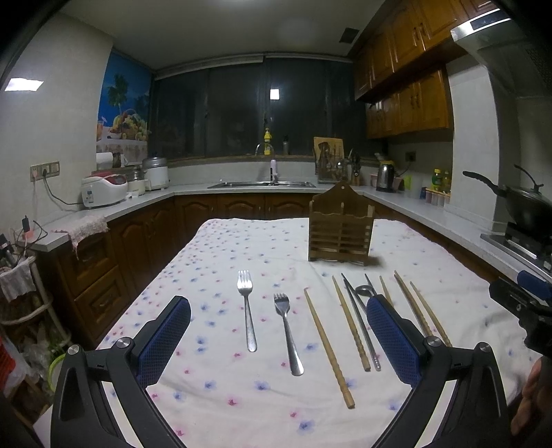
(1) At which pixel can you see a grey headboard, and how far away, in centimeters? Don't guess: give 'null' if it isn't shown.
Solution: null
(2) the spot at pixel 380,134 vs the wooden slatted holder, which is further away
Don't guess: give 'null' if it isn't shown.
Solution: spot at pixel 380,134
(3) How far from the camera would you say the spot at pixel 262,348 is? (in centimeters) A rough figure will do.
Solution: 25
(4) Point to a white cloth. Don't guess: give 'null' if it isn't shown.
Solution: 221,248
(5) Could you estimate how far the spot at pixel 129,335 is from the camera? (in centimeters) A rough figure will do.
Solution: 23
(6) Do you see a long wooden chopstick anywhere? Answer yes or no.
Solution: yes
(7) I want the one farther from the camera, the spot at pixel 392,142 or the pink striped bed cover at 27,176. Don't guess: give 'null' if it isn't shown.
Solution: null
